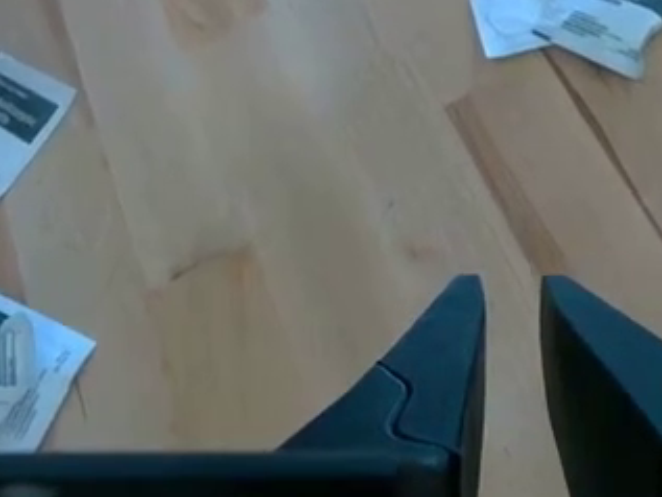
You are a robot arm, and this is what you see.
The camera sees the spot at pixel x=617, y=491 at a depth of 3 in.
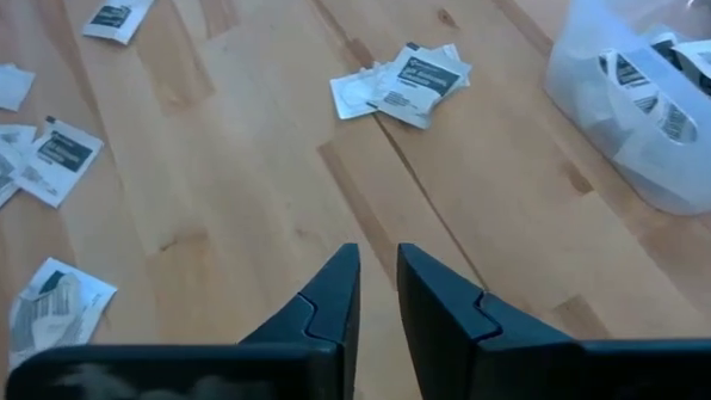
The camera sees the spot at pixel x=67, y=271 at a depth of 10 in.
